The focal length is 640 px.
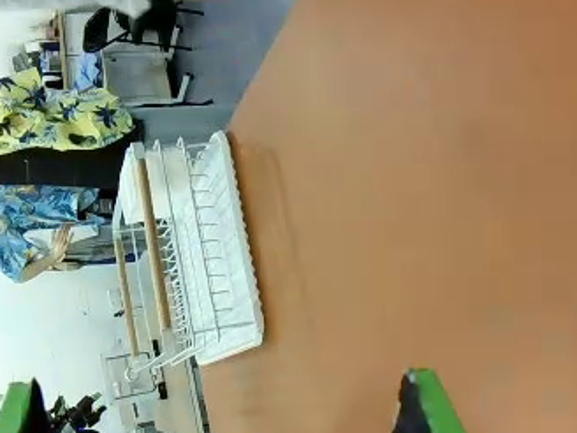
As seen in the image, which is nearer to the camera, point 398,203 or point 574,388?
point 574,388

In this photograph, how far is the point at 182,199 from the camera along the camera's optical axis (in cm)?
89.1

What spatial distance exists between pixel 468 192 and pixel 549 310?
0.106 meters

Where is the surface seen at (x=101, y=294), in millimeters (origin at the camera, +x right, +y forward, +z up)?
(-1209, 3980, -507)

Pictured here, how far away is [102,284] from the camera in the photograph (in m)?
4.004

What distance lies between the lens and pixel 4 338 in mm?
3619

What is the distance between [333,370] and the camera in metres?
0.682

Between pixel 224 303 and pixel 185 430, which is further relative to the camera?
pixel 185 430

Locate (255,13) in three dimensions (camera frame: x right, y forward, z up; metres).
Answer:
(-0.128, 2.599, 0.858)

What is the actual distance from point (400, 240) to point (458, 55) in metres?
0.170

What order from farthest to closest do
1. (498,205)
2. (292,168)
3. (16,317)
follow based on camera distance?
(16,317), (292,168), (498,205)

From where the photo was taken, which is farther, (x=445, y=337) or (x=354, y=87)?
(x=354, y=87)

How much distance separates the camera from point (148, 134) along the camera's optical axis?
2.138 m

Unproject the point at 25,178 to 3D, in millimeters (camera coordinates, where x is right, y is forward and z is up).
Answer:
(-862, 1970, 128)

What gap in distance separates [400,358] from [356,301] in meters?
0.085

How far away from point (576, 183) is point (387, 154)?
0.696ft

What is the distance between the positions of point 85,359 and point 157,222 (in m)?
3.242

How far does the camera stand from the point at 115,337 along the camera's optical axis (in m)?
3.939

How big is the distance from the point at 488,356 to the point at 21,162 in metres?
1.830

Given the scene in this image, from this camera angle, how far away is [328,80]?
0.626 m

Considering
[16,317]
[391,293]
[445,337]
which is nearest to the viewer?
[445,337]

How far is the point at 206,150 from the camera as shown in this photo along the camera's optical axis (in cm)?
91.2

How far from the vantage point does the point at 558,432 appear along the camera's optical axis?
0.365 metres
